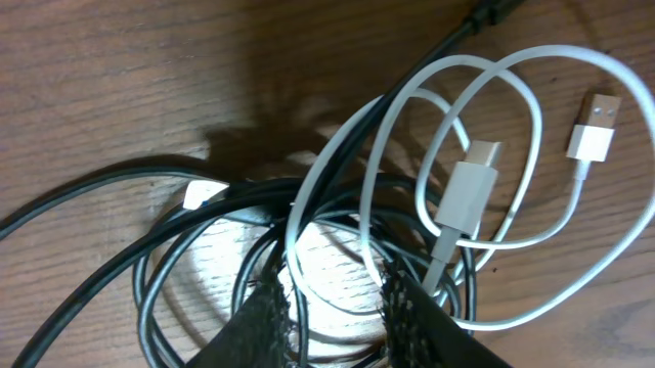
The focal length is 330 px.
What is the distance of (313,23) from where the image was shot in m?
0.113

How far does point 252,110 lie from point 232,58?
19 mm

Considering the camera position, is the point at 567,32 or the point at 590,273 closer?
the point at 567,32

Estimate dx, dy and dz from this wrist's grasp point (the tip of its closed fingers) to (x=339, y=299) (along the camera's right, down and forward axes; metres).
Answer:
(0.007, 0.019, 0.058)

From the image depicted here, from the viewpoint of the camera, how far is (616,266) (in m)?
0.162

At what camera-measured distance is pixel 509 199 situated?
0.143 metres

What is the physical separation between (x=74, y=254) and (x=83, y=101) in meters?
0.063

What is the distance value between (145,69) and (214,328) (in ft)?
0.374

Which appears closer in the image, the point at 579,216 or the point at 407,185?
the point at 407,185

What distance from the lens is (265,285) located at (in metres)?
0.088

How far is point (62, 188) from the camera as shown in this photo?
4.89 inches

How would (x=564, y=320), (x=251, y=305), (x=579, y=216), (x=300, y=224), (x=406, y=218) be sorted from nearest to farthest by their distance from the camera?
1. (x=251, y=305)
2. (x=300, y=224)
3. (x=406, y=218)
4. (x=579, y=216)
5. (x=564, y=320)

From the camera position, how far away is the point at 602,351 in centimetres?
18.1

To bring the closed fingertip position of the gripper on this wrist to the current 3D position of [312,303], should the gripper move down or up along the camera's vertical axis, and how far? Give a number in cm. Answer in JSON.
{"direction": "down", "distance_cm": 2.0}

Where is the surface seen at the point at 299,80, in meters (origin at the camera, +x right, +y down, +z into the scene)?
(-0.009, -0.037, 0.119)

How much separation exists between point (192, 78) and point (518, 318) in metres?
0.182

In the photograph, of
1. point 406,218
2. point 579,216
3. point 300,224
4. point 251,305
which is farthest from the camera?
point 579,216

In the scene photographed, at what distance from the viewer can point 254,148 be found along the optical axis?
4.95 inches

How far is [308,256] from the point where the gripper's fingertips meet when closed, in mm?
50

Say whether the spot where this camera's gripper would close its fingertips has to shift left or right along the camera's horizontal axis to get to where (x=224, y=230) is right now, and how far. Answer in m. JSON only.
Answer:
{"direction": "left", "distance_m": 0.041}

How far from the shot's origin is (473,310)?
5.82 inches

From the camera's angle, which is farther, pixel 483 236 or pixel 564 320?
pixel 564 320

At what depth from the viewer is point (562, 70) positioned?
12.6 centimetres

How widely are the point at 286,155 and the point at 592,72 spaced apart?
4.84 inches

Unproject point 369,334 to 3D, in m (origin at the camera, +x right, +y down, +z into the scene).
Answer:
(0.022, 0.075, 0.162)

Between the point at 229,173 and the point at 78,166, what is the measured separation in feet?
0.180

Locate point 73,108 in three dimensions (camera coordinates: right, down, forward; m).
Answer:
(-0.088, -0.026, 0.115)
